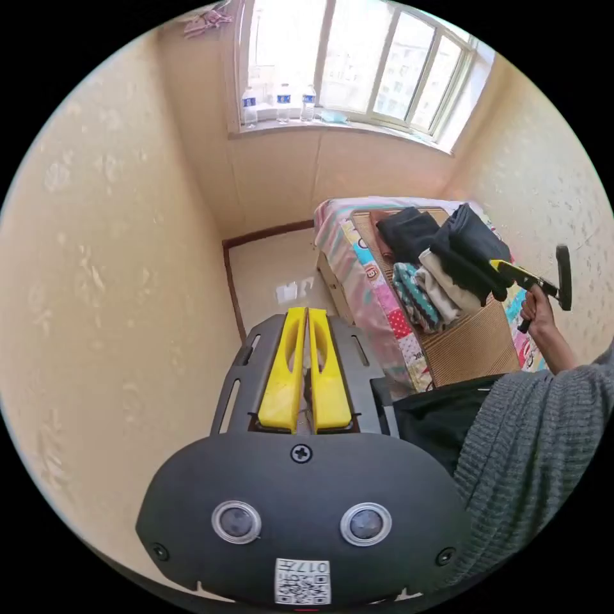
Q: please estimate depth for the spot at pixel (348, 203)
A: 46.1 centimetres.
